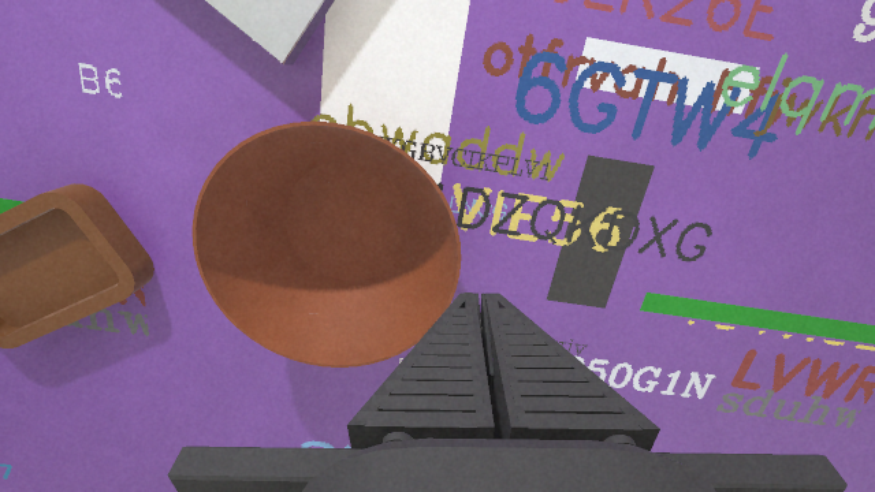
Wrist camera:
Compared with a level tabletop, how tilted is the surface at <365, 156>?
56°
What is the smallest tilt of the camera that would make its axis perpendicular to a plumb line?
68°
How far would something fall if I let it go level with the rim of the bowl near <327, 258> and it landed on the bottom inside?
3.9 centimetres
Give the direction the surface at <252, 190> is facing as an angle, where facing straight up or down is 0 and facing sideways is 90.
59°
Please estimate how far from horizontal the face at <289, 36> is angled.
1°
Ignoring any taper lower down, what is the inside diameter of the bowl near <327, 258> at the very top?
9.8 centimetres
